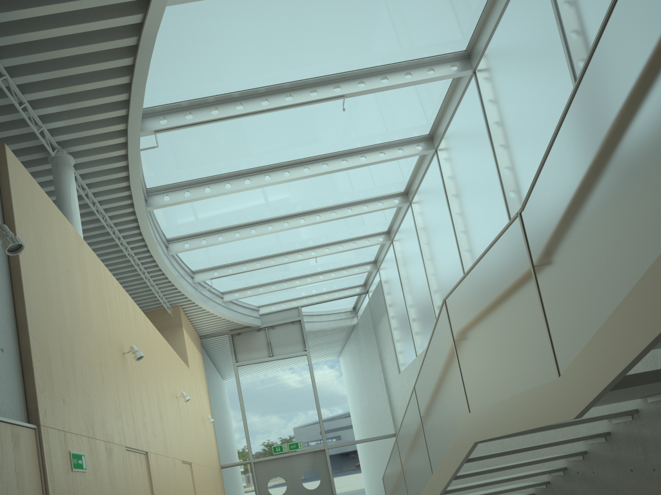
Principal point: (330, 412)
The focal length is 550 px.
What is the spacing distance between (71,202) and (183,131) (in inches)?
75.8

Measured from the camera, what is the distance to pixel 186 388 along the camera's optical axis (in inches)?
419

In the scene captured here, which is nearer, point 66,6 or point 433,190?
point 66,6

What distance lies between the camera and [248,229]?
9.85m

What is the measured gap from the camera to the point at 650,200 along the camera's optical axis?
2.18 meters

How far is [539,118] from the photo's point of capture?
5.59 metres

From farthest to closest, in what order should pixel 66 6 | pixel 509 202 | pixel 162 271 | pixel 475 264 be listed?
pixel 162 271
pixel 509 202
pixel 66 6
pixel 475 264

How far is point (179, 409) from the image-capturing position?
932 centimetres

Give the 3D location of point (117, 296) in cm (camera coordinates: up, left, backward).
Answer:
(134, 249, -641)

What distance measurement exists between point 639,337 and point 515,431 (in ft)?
4.77

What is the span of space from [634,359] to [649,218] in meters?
0.59

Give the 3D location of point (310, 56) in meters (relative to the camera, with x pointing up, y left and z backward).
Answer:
(3.97, 0.23, -6.13)

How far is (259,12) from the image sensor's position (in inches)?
211

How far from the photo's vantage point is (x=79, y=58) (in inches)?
190

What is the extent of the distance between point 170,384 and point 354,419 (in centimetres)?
667

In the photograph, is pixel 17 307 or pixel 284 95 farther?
pixel 284 95

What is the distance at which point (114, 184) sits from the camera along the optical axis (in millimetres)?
6733

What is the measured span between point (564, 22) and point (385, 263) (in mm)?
7909

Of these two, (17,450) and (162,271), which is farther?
(162,271)

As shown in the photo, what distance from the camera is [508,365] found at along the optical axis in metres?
3.69

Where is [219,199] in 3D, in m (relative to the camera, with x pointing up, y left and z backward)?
(3.37, 1.77, -8.72)

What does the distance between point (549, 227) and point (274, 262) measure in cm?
923

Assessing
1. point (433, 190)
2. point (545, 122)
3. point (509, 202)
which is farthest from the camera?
point (433, 190)
